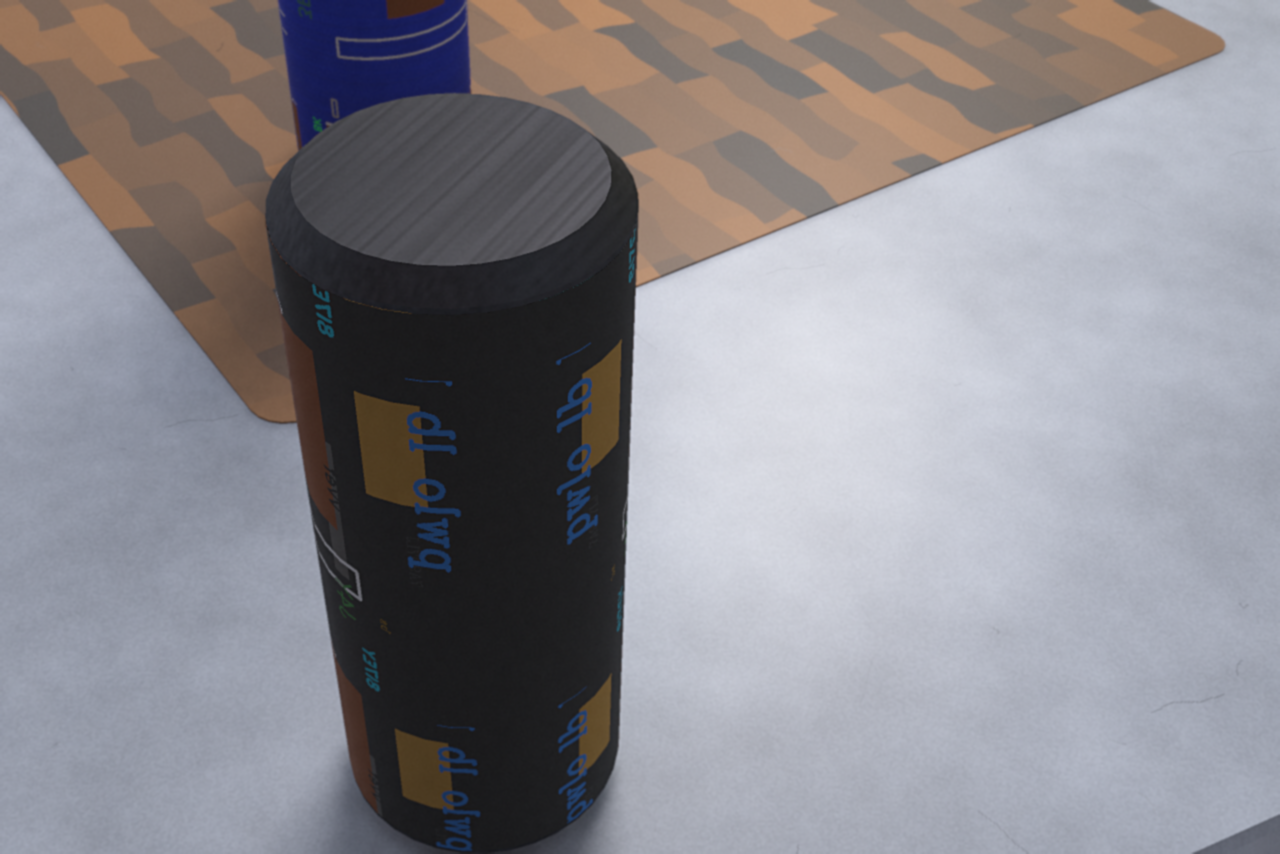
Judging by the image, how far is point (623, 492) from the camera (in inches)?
9.70

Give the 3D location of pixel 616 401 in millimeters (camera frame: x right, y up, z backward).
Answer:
(-4, 4, -228)

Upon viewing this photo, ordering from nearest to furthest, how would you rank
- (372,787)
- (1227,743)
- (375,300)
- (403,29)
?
(375,300), (372,787), (1227,743), (403,29)

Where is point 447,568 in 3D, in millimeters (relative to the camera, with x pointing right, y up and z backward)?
(-29, -21, -230)

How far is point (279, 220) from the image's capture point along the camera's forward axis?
0.685 feet

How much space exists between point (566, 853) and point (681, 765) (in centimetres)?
3.0

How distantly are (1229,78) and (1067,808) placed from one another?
320 millimetres

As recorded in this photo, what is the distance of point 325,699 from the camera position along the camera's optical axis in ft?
1.023

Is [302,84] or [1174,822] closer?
[1174,822]

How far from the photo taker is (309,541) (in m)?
0.345

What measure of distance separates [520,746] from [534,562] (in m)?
0.045

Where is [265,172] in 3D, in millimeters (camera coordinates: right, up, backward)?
(-113, 77, -458)

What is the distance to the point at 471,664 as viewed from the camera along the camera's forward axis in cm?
24.5

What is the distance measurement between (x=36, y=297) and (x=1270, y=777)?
0.325m

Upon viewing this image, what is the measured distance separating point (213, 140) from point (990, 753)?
30.3 cm

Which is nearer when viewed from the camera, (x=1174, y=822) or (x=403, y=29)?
(x=1174, y=822)

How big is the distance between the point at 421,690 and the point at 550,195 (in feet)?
0.291

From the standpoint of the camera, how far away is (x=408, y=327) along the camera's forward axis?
0.656 ft

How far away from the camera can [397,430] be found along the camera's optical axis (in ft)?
0.698

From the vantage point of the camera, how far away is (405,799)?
0.275 m

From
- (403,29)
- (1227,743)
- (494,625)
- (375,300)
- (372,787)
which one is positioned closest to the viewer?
(375,300)

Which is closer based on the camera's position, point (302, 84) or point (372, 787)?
point (372, 787)

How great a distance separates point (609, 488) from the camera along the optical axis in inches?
9.38
